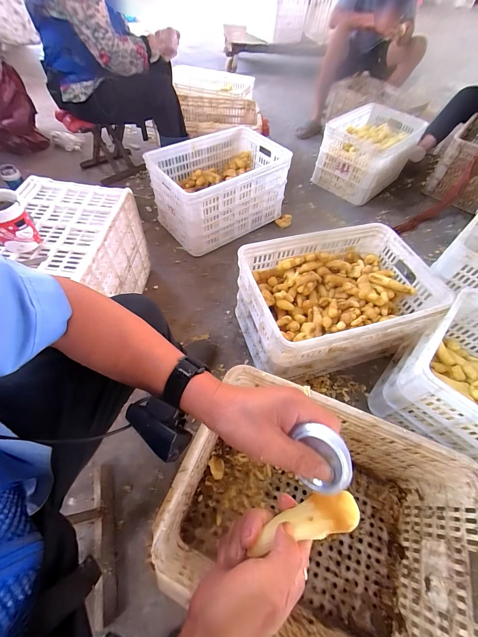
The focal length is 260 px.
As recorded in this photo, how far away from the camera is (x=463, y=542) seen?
468 mm

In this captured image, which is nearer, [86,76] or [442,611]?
[442,611]

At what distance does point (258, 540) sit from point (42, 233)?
0.79 metres

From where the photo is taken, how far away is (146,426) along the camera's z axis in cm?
26.2

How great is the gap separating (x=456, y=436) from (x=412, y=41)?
2.28m

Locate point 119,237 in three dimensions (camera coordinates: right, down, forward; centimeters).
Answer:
(-34.9, -23.6, 77.1)

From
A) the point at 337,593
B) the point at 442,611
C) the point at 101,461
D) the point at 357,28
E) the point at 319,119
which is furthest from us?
the point at 319,119

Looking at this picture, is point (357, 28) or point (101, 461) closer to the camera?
point (101, 461)

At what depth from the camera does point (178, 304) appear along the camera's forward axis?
993mm

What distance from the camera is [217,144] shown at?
1218mm

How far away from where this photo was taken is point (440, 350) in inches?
30.85

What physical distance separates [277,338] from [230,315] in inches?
15.53

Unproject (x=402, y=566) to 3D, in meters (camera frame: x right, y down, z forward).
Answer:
(0.361, 0.549, 0.585)

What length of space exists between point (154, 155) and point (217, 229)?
377 millimetres

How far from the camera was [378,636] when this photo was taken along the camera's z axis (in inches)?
21.11

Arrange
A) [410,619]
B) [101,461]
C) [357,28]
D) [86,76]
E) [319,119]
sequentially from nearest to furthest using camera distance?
1. [410,619]
2. [101,461]
3. [86,76]
4. [357,28]
5. [319,119]

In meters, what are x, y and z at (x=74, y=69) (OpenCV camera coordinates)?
(-0.641, -0.969, 1.026)

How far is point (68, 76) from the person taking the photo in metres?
1.03

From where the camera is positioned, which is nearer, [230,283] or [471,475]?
[471,475]

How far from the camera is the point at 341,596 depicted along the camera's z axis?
0.56m

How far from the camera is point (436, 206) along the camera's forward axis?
4.726ft

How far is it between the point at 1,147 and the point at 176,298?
1.48 metres

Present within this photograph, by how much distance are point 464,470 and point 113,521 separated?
75.4 cm
